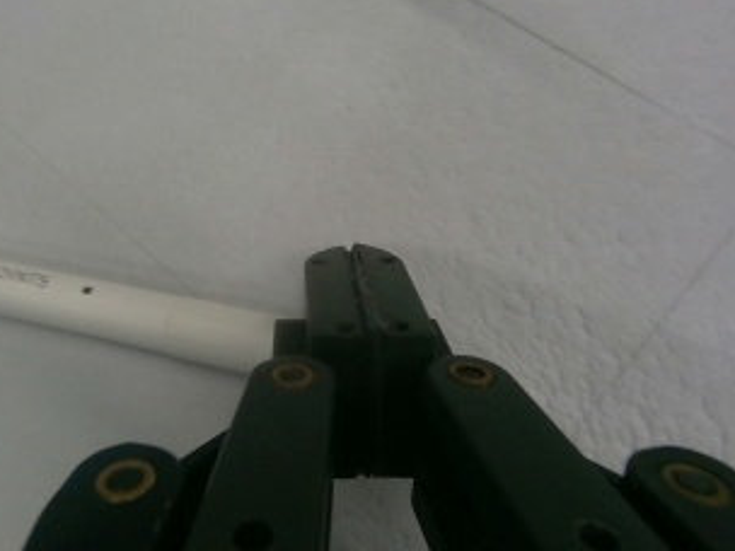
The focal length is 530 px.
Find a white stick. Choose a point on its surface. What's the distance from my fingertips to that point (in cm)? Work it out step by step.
Where the fingertips would meet: pixel (342, 291), depth ≈ 11.2 cm
White stick: pixel (213, 334), depth ≈ 10.9 cm
Ahead = object depth - fingertip depth = 10.9 - 11.2 = -0.3 cm
Right of the fingertips ≈ -2.7 cm
Down from the fingertips ≈ 0.9 cm
Total distance = sqrt(ahead^2 + right^2 + down^2) = sqrt((-0.3)^2 + (-2.7)^2 + 0.9^2) = 2.9 cm
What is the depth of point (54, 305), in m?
0.124
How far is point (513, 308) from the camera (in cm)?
10.7
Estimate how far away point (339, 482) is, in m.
0.106
